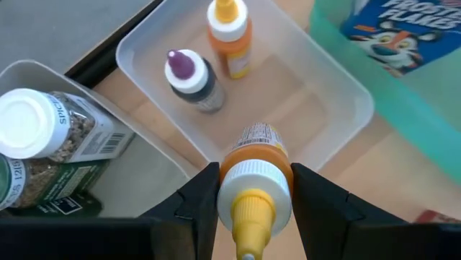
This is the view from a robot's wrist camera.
(1) Distance, please: fingertips to the white collar at pixel (230, 186). Answer in a sentence.
Solution: The gap from the gripper tips to the white collar at pixel (230, 186) is around 30 mm.
(2) How far would my fingertips travel in a straight line to get to the purple-capped bottle at pixel (191, 80)? Answer in a sentence.
Solution: The Euclidean distance from the gripper fingertips to the purple-capped bottle at pixel (191, 80) is 79 mm.
